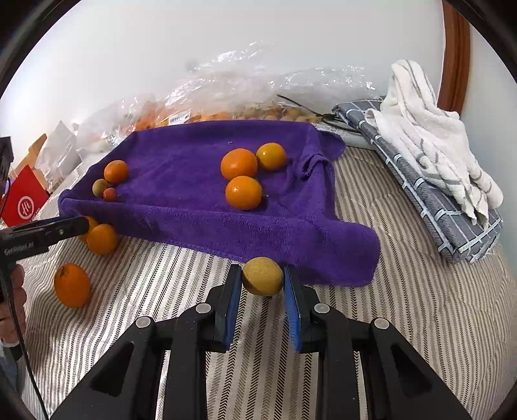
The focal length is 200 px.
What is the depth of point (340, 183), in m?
0.22
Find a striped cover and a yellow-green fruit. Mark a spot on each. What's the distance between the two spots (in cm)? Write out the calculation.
Striped cover: pixel (403, 323), depth ≈ 10.6 cm
Yellow-green fruit: pixel (262, 275), depth ≈ 10.7 cm
Difference in the image plane ≈ 11.5 cm
Depth difference = 10.7 - 10.6 = 0.1 cm
Straight-line distance = √(difference in the image plane² + depth difference²) = √(11.5² + 0.1²) = 11.5 cm
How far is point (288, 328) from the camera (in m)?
0.12
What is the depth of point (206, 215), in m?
0.14
